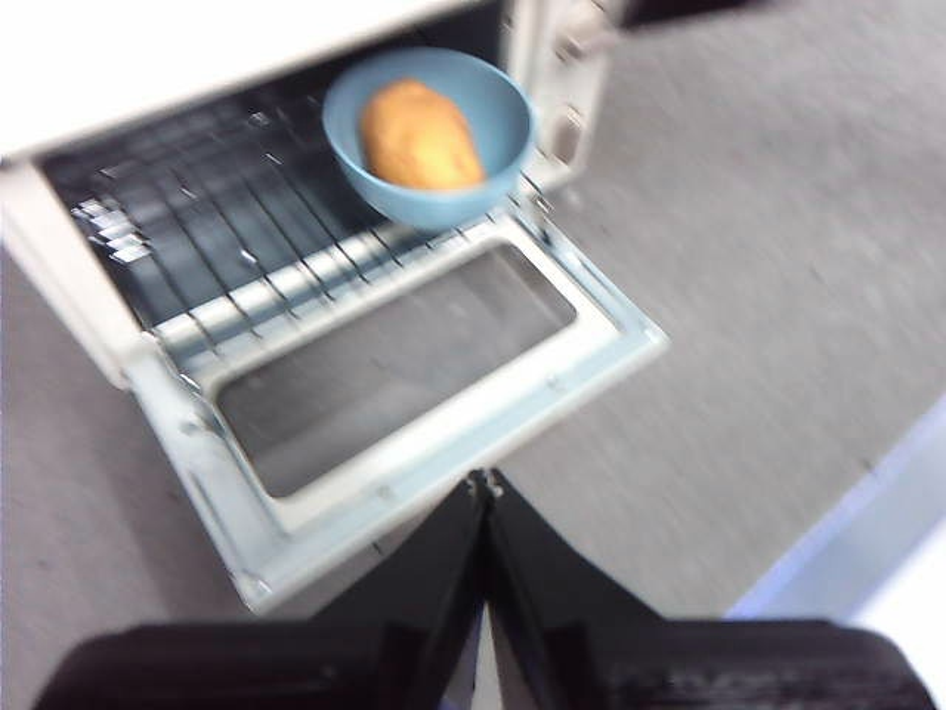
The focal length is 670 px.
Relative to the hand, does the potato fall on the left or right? Left
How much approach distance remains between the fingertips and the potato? 30.5 cm
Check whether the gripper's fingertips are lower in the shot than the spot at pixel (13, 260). Yes
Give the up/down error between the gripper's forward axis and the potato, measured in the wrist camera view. Up by 5.4 cm
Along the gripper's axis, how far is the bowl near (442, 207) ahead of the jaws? 28.4 cm
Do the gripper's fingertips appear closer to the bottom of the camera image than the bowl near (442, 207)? Yes
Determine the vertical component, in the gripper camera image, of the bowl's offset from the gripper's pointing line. Up by 1.6 cm
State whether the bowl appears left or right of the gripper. Left
